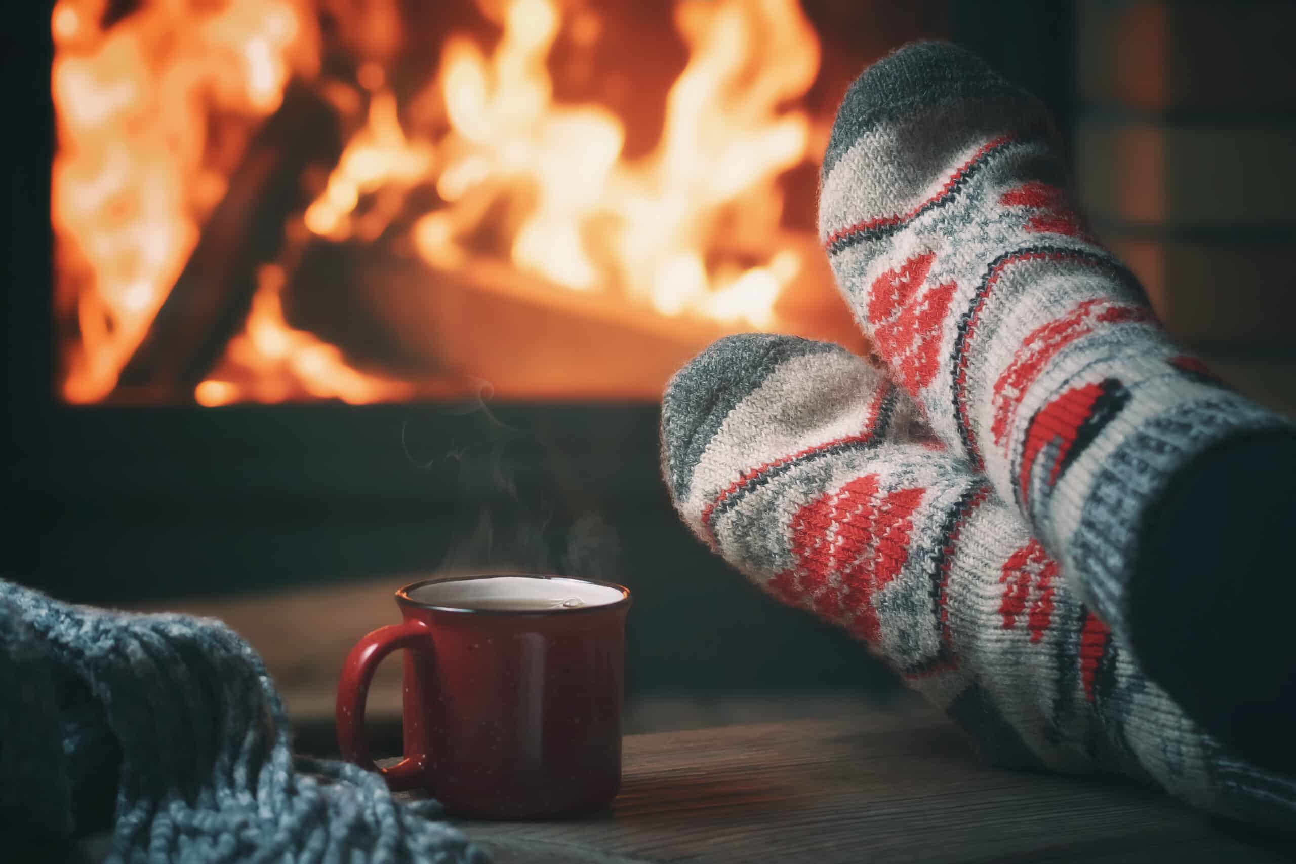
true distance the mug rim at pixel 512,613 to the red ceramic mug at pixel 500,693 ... 31 mm
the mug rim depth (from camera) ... 617 mm
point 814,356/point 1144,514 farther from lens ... point 814,356
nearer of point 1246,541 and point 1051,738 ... point 1246,541
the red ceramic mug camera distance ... 621 mm
